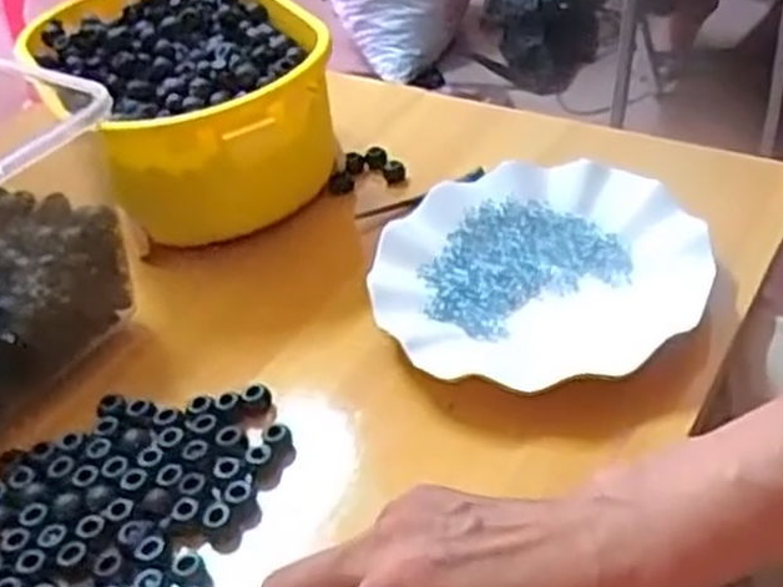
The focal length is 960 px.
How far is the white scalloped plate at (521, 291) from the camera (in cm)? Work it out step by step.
Edge pixels: (367, 276), (715, 276)
Actual span ≈ 19.5 cm
Span in the image = 715 - 367 = 348 px
Distance = focal length · actual span / span in the image = 960 · 19.5 / 348 = 53.8 cm
